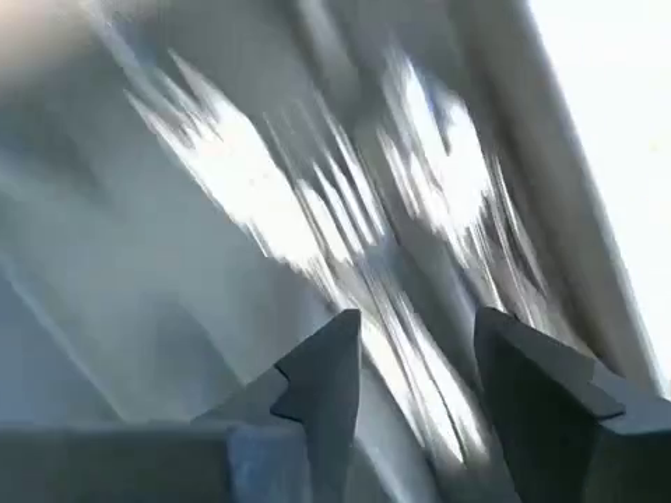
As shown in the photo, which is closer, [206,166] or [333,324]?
[333,324]

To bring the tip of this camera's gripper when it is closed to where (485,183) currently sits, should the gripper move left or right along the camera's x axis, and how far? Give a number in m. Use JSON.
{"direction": "right", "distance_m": 0.041}

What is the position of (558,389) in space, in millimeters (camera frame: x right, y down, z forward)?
(33, 21, 65)

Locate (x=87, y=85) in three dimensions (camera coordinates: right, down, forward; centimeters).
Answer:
(-9.5, -6.4, 18.4)

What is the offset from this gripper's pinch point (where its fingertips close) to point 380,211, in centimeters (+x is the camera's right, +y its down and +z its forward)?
(-0.2, -3.6, 8.3)

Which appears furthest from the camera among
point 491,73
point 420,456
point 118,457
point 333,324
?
point 420,456

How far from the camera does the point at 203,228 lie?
0.649ft

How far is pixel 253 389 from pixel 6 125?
18.1 centimetres

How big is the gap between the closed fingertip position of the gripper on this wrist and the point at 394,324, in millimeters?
98

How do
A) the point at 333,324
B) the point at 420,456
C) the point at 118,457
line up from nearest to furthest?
1. the point at 118,457
2. the point at 333,324
3. the point at 420,456

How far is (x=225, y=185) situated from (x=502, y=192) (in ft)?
0.377

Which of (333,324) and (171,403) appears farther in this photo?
(171,403)

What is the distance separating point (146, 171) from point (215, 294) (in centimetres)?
5.9

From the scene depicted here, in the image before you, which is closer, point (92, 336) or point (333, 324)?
point (333, 324)

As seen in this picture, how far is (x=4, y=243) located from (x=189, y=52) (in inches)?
4.29

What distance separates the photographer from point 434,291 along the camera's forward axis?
197 millimetres

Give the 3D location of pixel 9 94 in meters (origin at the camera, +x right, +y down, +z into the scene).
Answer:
(-0.124, -0.060, 0.186)

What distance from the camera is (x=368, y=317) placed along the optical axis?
20.4 centimetres

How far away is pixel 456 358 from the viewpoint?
0.205m

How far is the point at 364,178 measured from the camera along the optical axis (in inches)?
7.38

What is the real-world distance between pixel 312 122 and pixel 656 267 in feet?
0.568

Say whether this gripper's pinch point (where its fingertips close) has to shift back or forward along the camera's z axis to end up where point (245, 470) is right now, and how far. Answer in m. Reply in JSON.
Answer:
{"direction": "back", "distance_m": 0.072}

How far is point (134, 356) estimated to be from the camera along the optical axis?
0.215 m

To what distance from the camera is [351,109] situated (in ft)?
0.591

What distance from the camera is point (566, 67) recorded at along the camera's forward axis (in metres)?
0.184

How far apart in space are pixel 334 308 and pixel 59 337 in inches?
4.76

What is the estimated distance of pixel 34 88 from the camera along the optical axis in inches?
7.31
